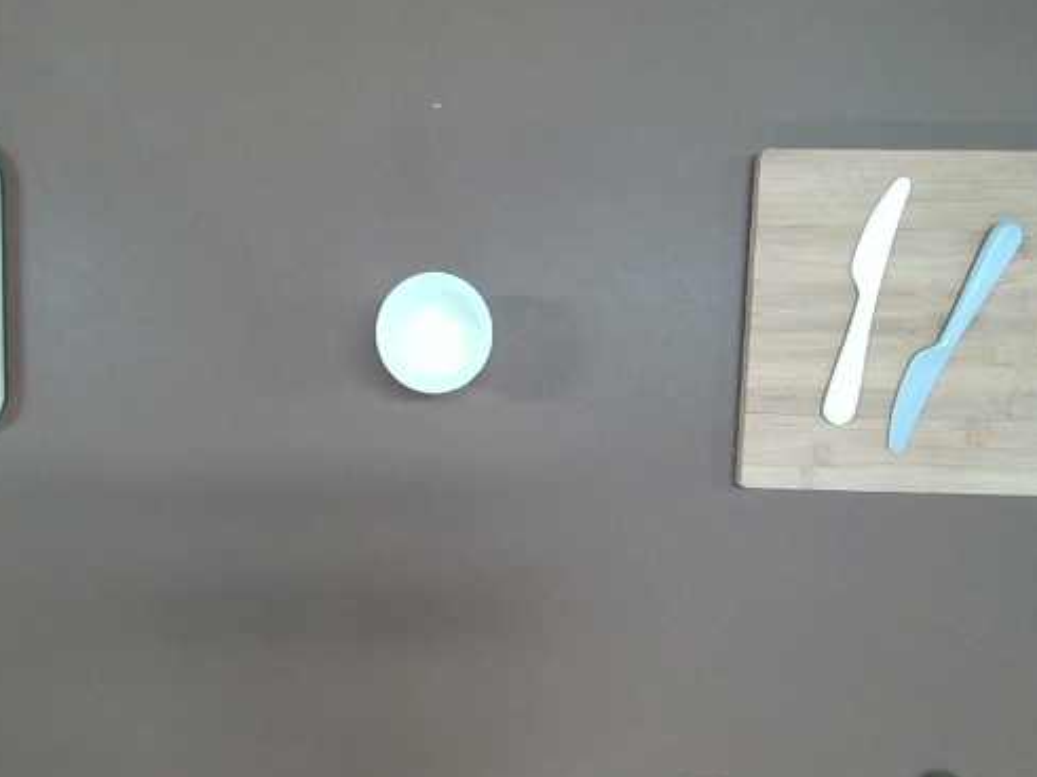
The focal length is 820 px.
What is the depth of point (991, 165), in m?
0.560
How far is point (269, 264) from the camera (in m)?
0.607
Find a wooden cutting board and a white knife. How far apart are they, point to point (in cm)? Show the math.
Wooden cutting board: at (1010, 425), depth: about 58.8 cm
White knife: at (879, 233), depth: about 56.8 cm
Gap across the image: about 16.9 cm
Depth gap = 58.8 - 56.8 = 2.0 cm
Straight-line distance = sqrt(gap across the image^2 + depth gap^2) = sqrt(16.9^2 + 2.0^2) = 17.0 cm
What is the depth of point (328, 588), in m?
0.644
